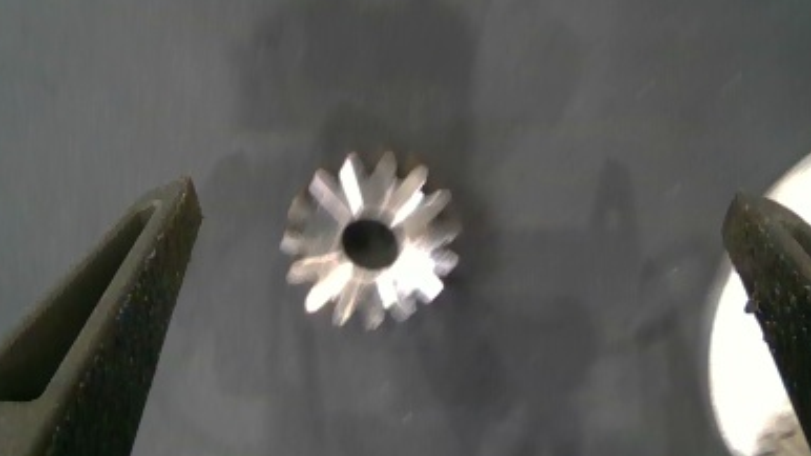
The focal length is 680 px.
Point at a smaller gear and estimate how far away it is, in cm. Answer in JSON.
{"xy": [370, 242], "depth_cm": 17.1}
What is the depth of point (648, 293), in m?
0.20
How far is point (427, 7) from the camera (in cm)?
17.9
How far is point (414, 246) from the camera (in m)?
0.17
